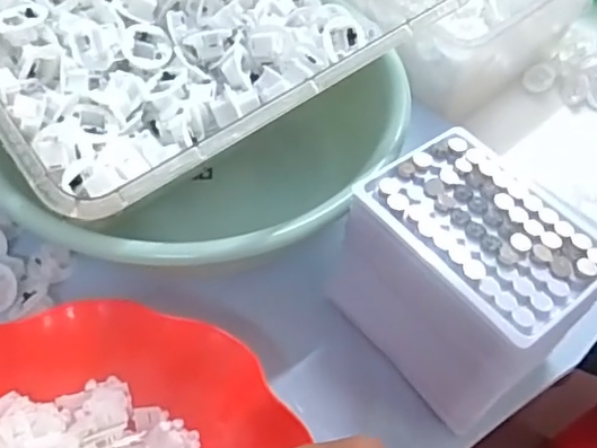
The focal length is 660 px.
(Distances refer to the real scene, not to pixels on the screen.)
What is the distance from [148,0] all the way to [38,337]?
8.92 inches

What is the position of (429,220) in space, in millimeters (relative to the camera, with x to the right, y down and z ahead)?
(75, -2, 377)

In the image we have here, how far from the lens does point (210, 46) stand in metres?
0.430

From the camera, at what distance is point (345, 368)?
435 millimetres

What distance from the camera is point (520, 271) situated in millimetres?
364

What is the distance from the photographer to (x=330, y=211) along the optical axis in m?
0.390

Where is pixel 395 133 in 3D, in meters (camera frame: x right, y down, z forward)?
(0.065, -0.061, 0.441)

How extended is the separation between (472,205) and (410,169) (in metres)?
0.043

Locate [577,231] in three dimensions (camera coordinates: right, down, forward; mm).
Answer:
(160, 4, 380)

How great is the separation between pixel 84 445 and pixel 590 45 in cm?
64.5

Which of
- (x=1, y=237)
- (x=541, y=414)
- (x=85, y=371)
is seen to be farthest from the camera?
(x=541, y=414)

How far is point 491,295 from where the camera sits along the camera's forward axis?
0.351 m

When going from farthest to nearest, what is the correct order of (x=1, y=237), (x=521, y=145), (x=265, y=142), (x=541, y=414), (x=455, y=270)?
1. (x=541, y=414)
2. (x=521, y=145)
3. (x=265, y=142)
4. (x=1, y=237)
5. (x=455, y=270)

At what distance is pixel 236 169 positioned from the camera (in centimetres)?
53.8

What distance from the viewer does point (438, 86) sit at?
0.572 meters

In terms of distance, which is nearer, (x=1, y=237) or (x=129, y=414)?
(x=129, y=414)

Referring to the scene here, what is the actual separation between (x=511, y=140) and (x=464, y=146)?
0.902ft

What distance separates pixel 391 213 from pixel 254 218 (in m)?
0.201

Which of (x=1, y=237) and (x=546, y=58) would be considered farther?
(x=546, y=58)

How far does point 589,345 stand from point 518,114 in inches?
11.71

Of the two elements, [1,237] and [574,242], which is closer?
[574,242]

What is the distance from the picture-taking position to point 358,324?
0.443 m

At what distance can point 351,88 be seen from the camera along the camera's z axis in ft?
1.791
